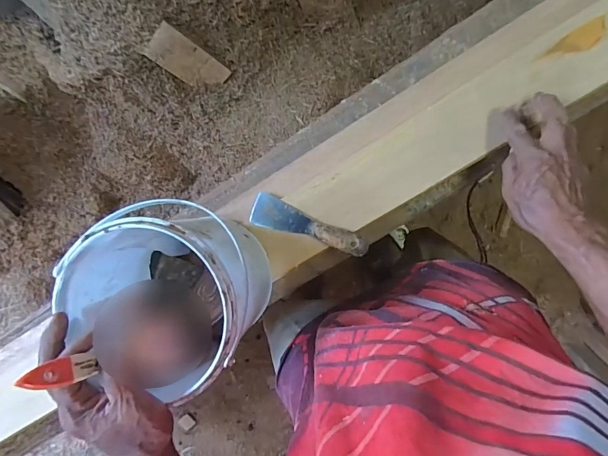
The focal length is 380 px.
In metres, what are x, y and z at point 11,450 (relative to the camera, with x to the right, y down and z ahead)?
(-0.526, 0.400, 0.682)

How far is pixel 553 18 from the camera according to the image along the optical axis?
0.477 metres

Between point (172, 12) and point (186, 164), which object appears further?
point (186, 164)

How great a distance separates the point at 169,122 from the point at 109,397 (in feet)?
2.622

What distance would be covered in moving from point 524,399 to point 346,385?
0.425ft

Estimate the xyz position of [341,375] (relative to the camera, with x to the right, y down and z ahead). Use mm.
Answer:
(33, 129, 331)

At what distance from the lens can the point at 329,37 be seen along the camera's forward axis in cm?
93.5

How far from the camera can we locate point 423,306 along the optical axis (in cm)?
41.2

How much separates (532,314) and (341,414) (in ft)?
0.875

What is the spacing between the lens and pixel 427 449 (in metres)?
0.211

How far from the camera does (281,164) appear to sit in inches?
23.09

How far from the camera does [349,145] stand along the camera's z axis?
516mm

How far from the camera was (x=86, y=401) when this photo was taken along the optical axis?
338 millimetres

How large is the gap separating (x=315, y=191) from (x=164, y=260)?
0.224 m

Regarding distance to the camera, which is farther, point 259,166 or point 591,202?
point 591,202

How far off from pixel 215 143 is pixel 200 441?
3.644ft

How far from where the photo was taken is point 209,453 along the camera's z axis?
1.402 meters

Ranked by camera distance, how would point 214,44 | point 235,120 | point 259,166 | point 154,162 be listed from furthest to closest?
point 154,162
point 235,120
point 214,44
point 259,166

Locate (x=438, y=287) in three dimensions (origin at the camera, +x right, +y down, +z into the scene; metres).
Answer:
(0.169, 0.075, 0.477)

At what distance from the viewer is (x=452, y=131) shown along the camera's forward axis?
49.3 cm

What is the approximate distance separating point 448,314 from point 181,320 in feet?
0.968

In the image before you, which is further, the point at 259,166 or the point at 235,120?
the point at 235,120

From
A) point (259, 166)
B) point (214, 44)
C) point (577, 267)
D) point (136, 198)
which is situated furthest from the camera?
point (136, 198)
